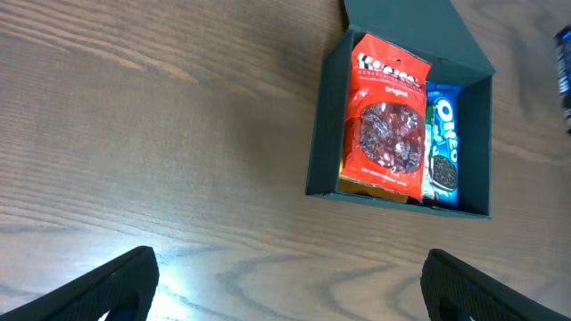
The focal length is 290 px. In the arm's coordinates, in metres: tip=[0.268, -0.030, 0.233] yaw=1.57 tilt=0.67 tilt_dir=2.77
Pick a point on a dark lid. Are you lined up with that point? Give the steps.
Dark lid: at (421, 25)
Spot straight below the gripper: (227, 224)
Gap right in the image ~ 0.228 m
Gap up in the image ~ 0.249 m
Image right, in the arm's axes = (cos(yaw), sin(yaw)) = (cos(1.57), sin(1.57)) = (0.001, 1.000)
Image up, in the arm's axes = (-sin(yaw), cos(yaw)) = (-1.000, 0.001)
Move = gap right * image right + gap up * image up = 0.228 * (0.001, 1.000) + 0.249 * (-1.000, 0.001) = (-0.249, 0.228) m
Goal = tip + move = (0.268, -0.030) + (-0.249, 0.228) = (0.019, 0.198) m
Length of the move = sqrt((-0.249)**2 + 0.228**2) = 0.338 m
Lined up (within 0.02 m)? 0.338 >= 0.02, so no
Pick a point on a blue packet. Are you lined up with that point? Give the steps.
Blue packet: at (441, 93)
Spot straight below the gripper: (227, 224)
Gap right in the image ~ 0.274 m
Gap up in the image ~ 0.173 m
Image right, in the arm's axes = (cos(yaw), sin(yaw)) = (cos(1.57), sin(1.57)) = (0.001, 1.000)
Image up, in the arm's axes = (-sin(yaw), cos(yaw)) = (-1.000, 0.001)
Move = gap right * image right + gap up * image up = 0.274 * (0.001, 1.000) + 0.173 * (-1.000, 0.001) = (-0.173, 0.274) m
Goal = tip + move = (0.268, -0.030) + (-0.173, 0.274) = (0.095, 0.244) m
Length of the move = sqrt((-0.173)**2 + 0.274**2) = 0.324 m
Lined up (within 0.02 m)? 0.324 >= 0.02, so no
